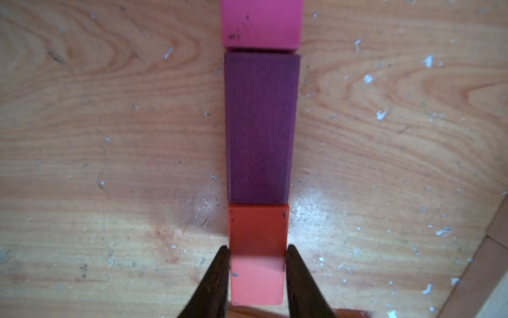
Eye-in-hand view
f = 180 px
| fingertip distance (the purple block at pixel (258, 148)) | 56 millimetres |
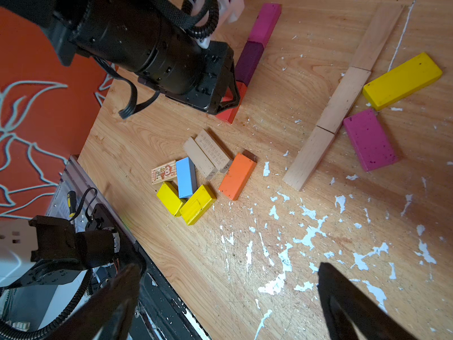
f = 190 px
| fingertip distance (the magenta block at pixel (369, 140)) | 204 millimetres |
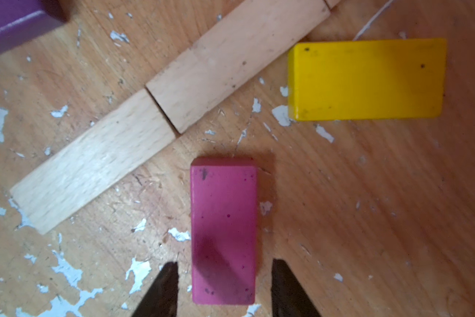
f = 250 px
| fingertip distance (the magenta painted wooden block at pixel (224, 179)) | 34 millimetres |
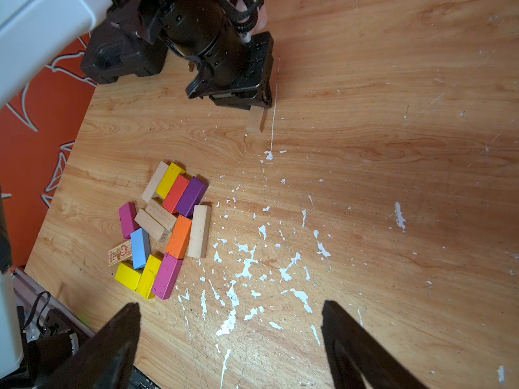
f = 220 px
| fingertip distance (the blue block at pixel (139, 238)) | 333 millimetres |
